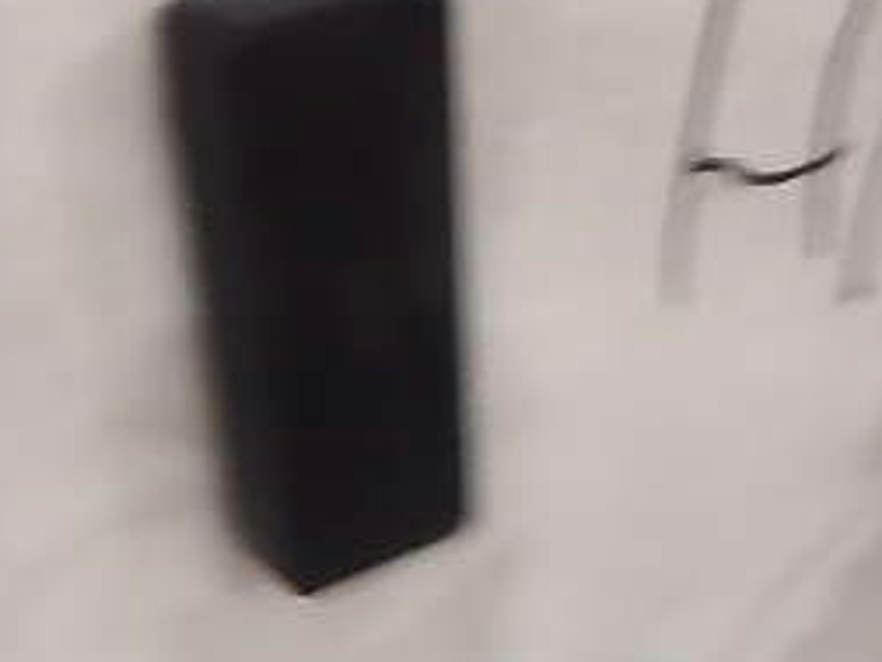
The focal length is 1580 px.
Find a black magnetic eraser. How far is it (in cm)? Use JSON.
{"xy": [309, 75], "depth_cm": 29.5}
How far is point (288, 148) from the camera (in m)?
0.301
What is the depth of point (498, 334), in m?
0.379
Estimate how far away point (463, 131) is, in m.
0.344
